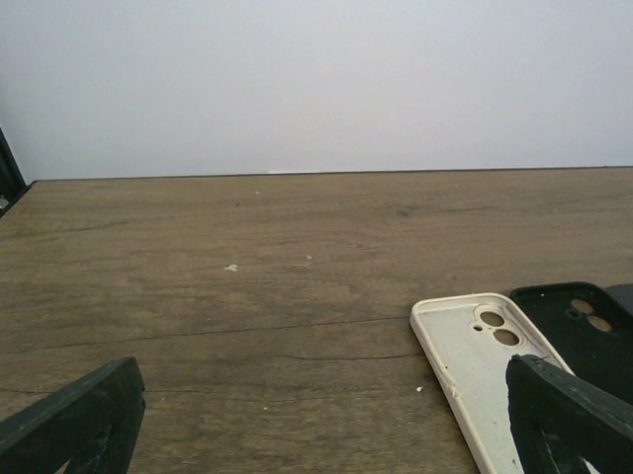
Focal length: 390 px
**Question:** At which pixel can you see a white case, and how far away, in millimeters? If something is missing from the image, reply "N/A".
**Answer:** (x=485, y=365), 236 millimetres

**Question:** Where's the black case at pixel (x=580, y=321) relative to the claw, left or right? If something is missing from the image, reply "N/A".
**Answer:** right

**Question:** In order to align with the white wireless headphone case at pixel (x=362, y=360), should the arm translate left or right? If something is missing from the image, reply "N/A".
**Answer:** N/A

